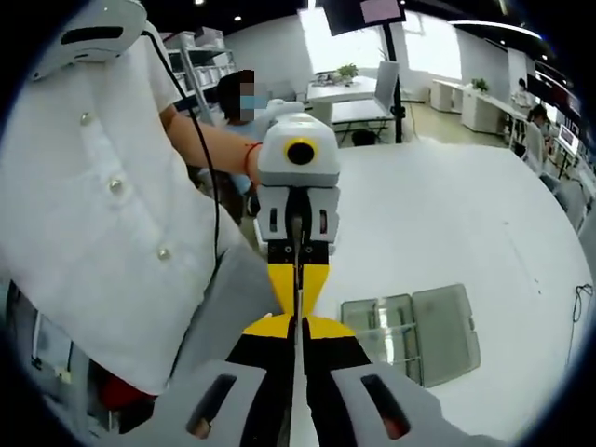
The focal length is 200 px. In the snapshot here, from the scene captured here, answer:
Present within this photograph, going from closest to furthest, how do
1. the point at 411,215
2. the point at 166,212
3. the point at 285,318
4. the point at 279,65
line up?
the point at 285,318 → the point at 166,212 → the point at 411,215 → the point at 279,65

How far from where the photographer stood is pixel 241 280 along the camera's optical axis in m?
0.288

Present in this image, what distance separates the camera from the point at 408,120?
2672 millimetres

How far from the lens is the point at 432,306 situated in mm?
255

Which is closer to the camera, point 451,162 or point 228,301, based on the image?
point 228,301

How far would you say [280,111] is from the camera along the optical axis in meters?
0.163

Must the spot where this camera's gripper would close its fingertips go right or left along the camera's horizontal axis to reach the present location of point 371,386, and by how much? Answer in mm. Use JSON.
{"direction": "right", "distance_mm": 21}

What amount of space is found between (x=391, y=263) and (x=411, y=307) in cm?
11.9

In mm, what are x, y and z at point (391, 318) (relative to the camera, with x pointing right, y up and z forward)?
(162, -156, 290)

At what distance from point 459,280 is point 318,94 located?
88.12 inches

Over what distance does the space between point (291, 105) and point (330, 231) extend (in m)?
0.130

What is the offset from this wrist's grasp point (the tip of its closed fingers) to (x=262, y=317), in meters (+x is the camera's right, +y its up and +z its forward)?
(-0.064, -0.084, 0.171)

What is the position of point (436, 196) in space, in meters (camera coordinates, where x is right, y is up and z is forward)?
(0.386, 0.087, 0.451)

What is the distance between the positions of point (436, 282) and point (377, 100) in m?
0.902

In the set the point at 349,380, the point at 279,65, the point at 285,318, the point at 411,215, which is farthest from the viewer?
the point at 279,65

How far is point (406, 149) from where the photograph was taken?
0.649 m

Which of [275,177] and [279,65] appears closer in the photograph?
[275,177]

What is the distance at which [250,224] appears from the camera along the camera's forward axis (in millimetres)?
1689

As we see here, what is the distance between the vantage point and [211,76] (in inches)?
64.35

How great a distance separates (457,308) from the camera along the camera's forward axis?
236 mm

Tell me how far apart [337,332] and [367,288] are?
288mm

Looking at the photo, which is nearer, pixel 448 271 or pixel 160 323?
pixel 160 323

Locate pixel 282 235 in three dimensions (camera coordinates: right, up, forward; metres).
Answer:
(-0.014, -0.006, 0.177)

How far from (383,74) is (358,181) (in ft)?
2.114

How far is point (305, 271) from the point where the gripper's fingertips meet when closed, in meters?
0.050

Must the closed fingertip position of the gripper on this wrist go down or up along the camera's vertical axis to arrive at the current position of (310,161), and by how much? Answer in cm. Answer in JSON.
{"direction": "up", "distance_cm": 11.9}

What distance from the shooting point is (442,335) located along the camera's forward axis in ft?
0.715
